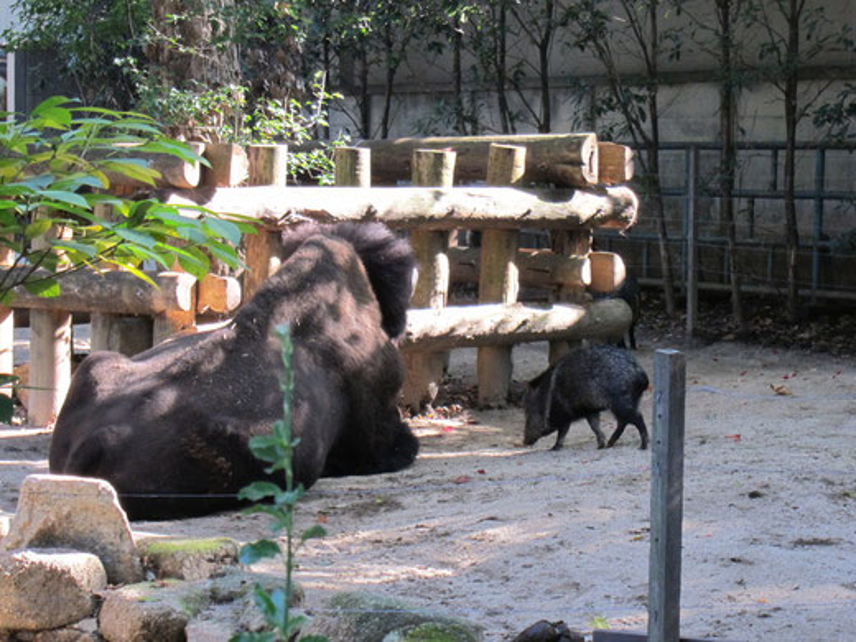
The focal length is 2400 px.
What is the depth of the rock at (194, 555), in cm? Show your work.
Endpoints: (140, 559), (238, 558)
Actual span: about 34.5 cm
Apparent span = sqrt((238 - 140)^2 + (559 - 558)^2) = 98 px
Distance = focal length * actual span / apparent span = 2400 * 34.5 / 98 = 844.9 cm
